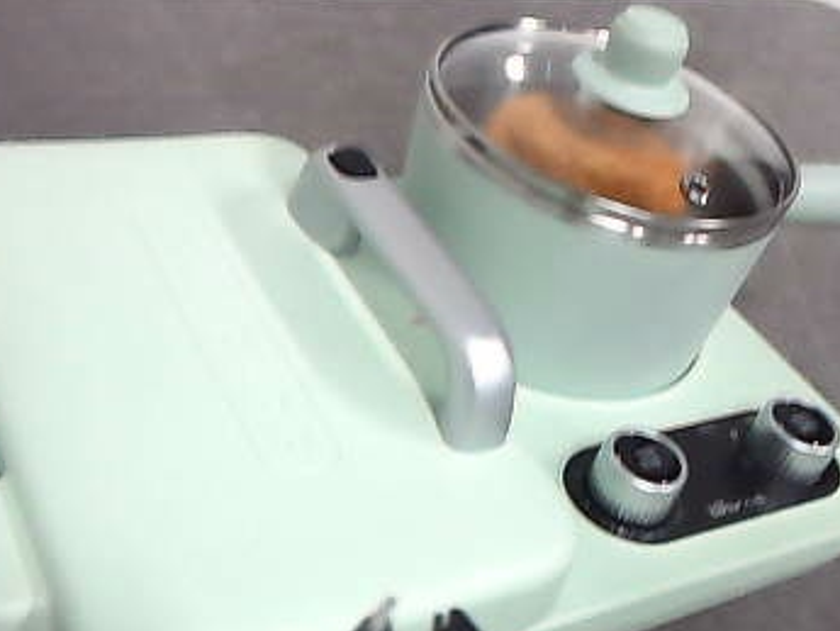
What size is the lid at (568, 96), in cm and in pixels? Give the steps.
Physical size: about 15.4 cm
Edge pixels: (441, 52), (795, 175)
Size in the image = sqrt((795 - 441)^2 + (175 - 52)^2) = 375 px
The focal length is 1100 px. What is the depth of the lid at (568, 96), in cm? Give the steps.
Depth = focal length * physical size / size in the image = 1100 * 15.4 / 375 = 45.2 cm
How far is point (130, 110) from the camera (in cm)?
62.8
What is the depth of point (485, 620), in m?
0.339
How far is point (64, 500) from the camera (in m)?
0.318
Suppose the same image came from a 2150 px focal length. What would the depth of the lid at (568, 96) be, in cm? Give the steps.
Depth = focal length * physical size / size in the image = 2150 * 15.4 / 375 = 88.3 cm
